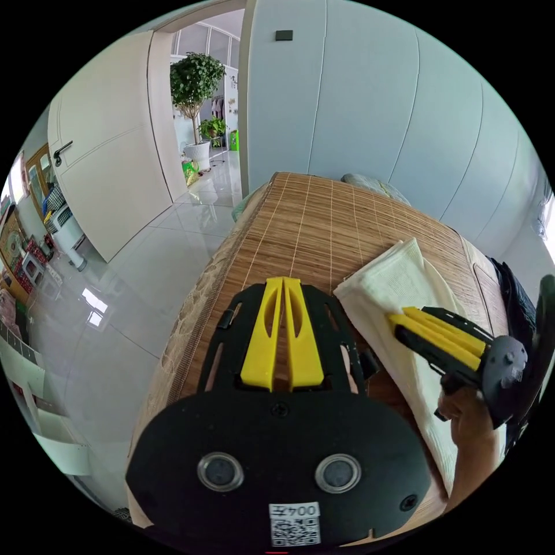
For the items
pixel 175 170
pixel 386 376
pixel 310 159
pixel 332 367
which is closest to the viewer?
pixel 332 367

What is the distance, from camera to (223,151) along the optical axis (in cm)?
303.4

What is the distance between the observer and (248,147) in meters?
1.051

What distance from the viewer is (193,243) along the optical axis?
1.363 metres

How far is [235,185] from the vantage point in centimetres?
209.6

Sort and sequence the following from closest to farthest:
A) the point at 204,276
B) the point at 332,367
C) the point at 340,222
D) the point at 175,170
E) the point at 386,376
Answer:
the point at 332,367, the point at 386,376, the point at 204,276, the point at 340,222, the point at 175,170

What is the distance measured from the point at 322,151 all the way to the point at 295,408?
141.2 cm

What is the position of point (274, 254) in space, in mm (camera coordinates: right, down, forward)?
(-14, -58, 344)

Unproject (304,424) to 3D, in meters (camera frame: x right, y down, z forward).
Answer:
(0.008, 0.047, 0.041)

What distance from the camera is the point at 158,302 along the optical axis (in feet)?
3.280

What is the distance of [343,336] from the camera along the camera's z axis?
0.251ft

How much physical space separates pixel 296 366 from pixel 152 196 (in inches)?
87.30

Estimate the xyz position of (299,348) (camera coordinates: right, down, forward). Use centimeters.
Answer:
(0.8, 3.1, 7.2)

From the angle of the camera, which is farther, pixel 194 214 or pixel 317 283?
pixel 194 214

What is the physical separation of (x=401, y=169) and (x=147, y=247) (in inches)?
92.27

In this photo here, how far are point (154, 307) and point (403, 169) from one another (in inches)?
83.95

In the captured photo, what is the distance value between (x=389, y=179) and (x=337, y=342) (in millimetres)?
1466

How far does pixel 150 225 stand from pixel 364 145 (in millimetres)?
2252

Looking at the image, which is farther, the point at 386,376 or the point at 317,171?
the point at 317,171

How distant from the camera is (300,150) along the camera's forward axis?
1009 millimetres

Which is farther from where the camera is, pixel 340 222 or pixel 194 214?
pixel 194 214

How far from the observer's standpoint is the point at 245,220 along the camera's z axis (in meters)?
0.414

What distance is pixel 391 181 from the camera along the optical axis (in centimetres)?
96.4
